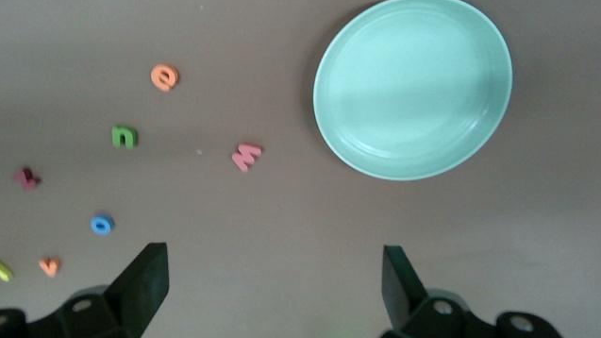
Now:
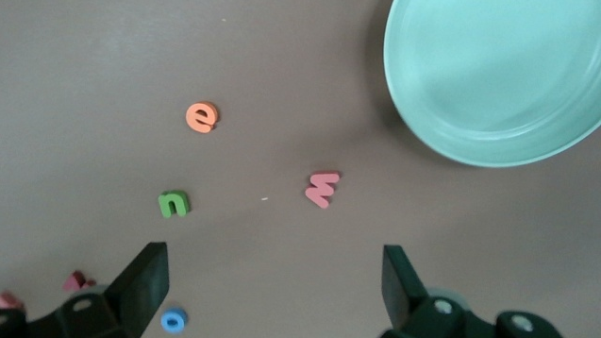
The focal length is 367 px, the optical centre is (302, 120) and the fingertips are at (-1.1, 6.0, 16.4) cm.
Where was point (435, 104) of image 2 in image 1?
[345, 117]
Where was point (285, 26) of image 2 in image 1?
[249, 27]
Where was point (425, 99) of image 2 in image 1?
[338, 111]
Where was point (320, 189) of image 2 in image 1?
[244, 156]
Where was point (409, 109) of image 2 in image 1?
[324, 116]
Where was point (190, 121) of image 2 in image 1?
[153, 77]
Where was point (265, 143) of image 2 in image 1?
[210, 110]
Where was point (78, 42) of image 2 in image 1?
out of view
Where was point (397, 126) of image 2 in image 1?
[313, 125]
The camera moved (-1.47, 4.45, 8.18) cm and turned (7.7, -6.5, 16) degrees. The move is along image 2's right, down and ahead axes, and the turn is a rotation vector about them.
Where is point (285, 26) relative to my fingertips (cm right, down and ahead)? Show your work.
In image 1: (249, 27)
Lens distortion: small
Without the rotation = (249, 27) rotated by (-7.7, 6.5, -16) degrees = (275, 90)
Disparity in y = 90 - 26 = 64 px
Pixels from centre = 90 - 120 = -30 px
Depth = (focal length * move down - pixels from centre * move ahead) / disparity = (367 * 4.45 - (-30) * 8.18) / 64 = (1633.15 - (-245.4)) / 64 = 1878.55 / 64 = 29.4 cm
Right of the camera = (x - centre x) * depth / focal length = (285 - 302) * 29.4 / 367 = -1.4 cm
Down from the camera = (y - centre y) * depth / focal length = (26 - 120) * 29.4 / 367 = -7.5 cm
Offset = (right, down, depth) - fingertips = (-1.4, -7.5, 29.4) - (-1.1, 6.0, 16.4) = (-0.3, -13.5, 13.0) cm
Would the fingertips close on that exact spot? no
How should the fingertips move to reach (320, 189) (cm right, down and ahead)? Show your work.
In image 1: (244, 156)
Lens distortion: small
Without the rotation = (244, 156) rotated by (-7.7, 6.5, -16) degrees = (304, 215)
Disparity in y = 215 - 189 = 26 px
Pixels from centre = 215 - 120 = 95 px
Depth = (focal length * move down - pixels from centre * move ahead) / disparity = (367 * 4.45 - 95 * 8.18) / 26 = (1633.15 - 777.1) / 26 = 856.05 / 26 = 32.9 cm
Right of the camera = (x - centre x) * depth / focal length = (320 - 302) * 32.9 / 367 = 1.6 cm
Down from the camera = (y - centre y) * depth / focal length = (189 - 120) * 32.9 / 367 = 6.2 cm
Offset = (right, down, depth) - fingertips = (1.6, 6.2, 32.9) - (-1.1, 6.0, 16.4) = (2.7, 0.2, 16.5) cm
Would the fingertips close on that exact spot? no
